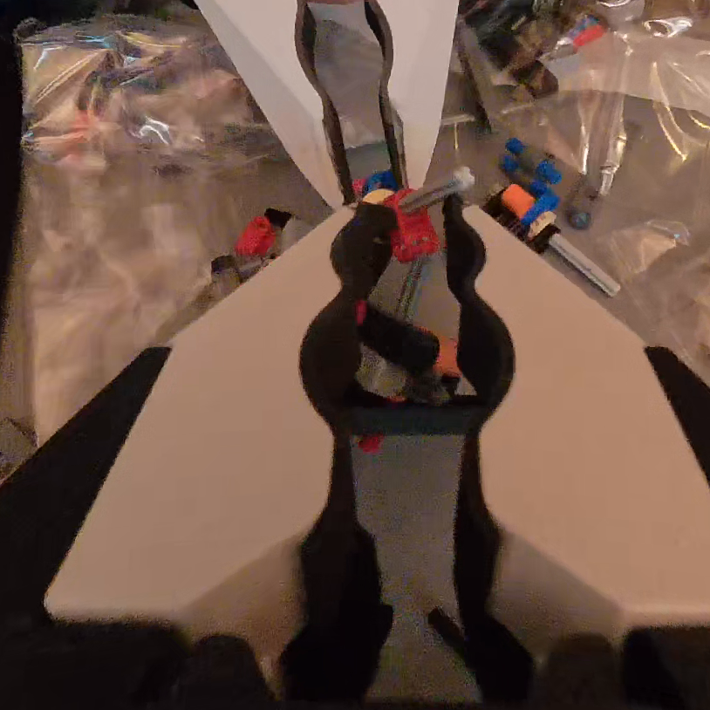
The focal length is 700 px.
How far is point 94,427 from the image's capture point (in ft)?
0.28

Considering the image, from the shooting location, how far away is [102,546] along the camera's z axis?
7.3cm

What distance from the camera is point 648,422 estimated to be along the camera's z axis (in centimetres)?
8.2

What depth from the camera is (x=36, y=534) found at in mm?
74

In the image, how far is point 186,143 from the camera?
24.3 centimetres

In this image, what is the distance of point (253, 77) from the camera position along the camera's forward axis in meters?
0.16

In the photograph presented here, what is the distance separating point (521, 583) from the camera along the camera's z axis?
0.07m

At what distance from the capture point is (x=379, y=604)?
0.19 m
